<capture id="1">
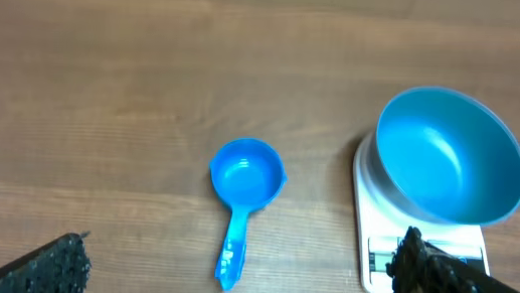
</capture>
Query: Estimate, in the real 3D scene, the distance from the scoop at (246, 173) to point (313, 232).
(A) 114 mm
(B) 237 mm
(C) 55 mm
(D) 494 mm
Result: (A)
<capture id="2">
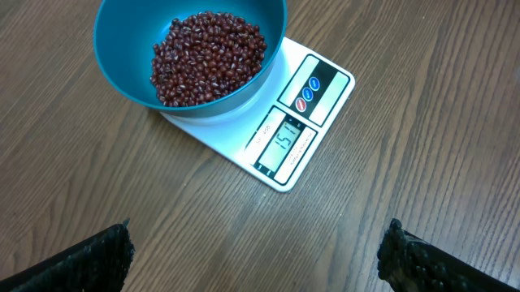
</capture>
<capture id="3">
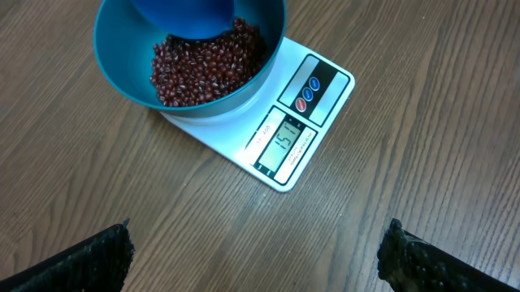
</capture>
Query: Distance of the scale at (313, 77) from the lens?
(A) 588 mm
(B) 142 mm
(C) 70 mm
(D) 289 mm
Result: (D)
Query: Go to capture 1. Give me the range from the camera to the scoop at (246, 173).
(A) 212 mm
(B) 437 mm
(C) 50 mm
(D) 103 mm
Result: (B)
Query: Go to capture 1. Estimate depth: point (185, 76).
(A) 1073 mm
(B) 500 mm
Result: (B)
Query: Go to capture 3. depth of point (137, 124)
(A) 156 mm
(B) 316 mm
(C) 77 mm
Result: (B)
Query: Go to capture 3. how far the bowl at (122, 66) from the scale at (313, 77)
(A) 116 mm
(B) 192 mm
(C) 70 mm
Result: (B)
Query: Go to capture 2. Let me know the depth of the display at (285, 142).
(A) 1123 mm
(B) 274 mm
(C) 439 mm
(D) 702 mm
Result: (B)
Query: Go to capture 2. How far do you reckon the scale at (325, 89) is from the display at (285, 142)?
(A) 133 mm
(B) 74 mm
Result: (B)
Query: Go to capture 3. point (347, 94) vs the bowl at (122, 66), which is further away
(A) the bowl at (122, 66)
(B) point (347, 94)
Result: (B)
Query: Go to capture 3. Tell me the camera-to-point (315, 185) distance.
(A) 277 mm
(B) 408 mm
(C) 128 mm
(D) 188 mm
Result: (A)
